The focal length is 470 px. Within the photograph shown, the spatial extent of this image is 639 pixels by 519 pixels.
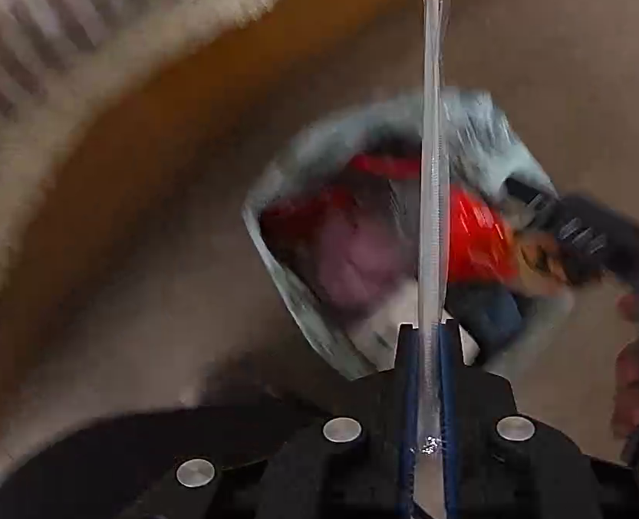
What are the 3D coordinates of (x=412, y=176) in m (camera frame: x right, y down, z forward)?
(0.089, -0.080, 0.448)

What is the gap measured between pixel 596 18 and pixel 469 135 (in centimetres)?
54.8

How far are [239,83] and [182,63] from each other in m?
0.148

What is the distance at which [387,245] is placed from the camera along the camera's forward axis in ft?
1.416

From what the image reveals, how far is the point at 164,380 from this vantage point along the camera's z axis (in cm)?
57.9

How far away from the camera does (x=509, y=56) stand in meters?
0.646

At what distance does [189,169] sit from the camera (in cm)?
57.8

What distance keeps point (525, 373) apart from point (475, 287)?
31.3cm

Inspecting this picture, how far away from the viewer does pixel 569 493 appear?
0.057 m

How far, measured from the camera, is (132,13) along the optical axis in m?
0.159

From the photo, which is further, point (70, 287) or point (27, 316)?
point (70, 287)

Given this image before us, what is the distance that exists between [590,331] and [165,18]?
750 millimetres

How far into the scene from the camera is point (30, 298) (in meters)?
0.390

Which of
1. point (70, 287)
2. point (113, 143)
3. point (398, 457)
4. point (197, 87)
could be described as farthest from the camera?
point (70, 287)

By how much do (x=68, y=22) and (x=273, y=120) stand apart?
465 mm

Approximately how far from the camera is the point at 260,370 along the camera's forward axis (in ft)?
1.965

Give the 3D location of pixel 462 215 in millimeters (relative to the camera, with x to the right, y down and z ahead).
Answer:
(131, -40, 423)

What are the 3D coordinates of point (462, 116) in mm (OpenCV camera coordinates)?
(130, -132, 407)

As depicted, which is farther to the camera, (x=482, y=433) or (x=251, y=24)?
(x=251, y=24)

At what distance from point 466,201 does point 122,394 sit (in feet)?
1.596

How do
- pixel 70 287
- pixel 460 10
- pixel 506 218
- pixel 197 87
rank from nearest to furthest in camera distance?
pixel 197 87 → pixel 506 218 → pixel 70 287 → pixel 460 10

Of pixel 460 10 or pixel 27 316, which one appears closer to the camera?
pixel 27 316

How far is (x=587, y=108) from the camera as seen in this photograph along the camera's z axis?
0.669 m
